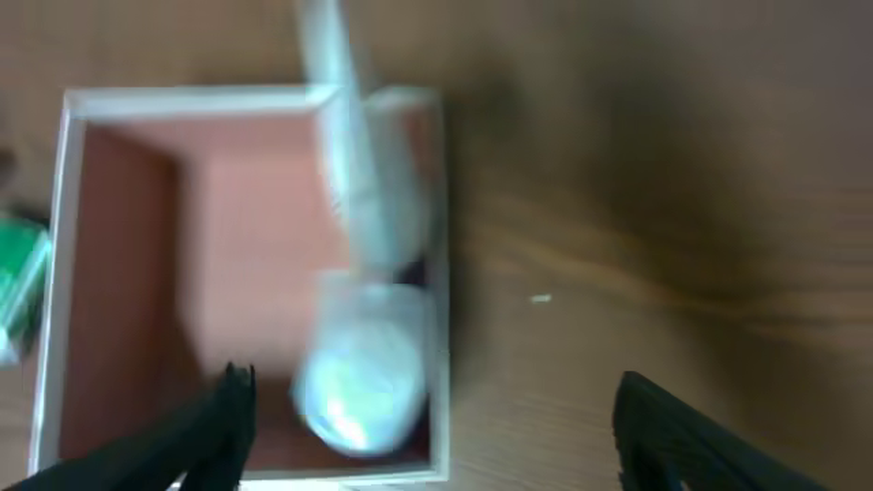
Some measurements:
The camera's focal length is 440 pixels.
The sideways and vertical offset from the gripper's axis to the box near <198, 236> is 16.9 cm to the left and 5.5 cm down.
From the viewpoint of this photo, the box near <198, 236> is 31.5 cm away.
